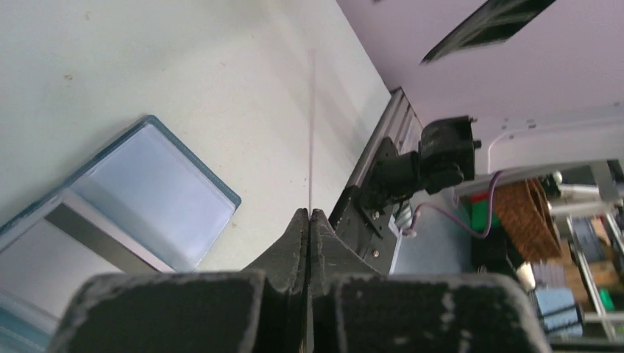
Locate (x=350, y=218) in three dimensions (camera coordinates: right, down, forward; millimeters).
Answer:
(49, 53, 416)

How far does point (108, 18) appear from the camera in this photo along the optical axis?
250mm

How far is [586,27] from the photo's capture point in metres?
0.548

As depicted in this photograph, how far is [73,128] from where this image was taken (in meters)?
0.208

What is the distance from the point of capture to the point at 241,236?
0.930 feet

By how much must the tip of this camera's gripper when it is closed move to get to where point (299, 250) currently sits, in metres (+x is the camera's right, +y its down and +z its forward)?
(-0.003, 0.004, -0.056)

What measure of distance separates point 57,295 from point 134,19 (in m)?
0.222

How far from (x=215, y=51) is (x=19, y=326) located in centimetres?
27.0

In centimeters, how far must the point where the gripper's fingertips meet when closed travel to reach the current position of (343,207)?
26.9

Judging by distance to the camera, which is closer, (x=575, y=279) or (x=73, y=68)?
(x=73, y=68)

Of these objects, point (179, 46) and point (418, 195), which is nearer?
point (179, 46)

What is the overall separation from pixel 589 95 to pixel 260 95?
0.645 m

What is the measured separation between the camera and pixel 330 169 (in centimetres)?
41.9

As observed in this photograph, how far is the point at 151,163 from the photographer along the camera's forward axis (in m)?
0.230

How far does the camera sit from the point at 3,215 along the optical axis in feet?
0.561

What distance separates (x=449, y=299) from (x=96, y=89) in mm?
271

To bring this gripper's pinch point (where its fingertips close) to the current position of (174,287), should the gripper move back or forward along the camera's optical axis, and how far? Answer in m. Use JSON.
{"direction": "back", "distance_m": 0.116}

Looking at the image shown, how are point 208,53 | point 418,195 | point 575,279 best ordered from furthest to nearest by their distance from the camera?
1. point 575,279
2. point 418,195
3. point 208,53

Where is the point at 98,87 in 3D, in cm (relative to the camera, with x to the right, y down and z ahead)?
(-15.7, -6.6, 22.9)

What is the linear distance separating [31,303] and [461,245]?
2.449 feet

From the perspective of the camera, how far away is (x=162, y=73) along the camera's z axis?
27.2 centimetres

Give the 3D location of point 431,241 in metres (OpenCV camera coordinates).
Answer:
(0.222, 0.121, 0.595)

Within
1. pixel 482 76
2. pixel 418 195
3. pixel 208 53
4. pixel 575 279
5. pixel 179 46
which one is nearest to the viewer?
pixel 179 46

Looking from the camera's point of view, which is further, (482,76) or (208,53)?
(482,76)

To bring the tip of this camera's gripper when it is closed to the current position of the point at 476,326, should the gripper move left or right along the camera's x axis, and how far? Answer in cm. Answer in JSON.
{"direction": "right", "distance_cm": 1.7}

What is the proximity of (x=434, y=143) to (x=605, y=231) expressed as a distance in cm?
415.7

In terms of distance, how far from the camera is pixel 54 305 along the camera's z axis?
0.549 ft
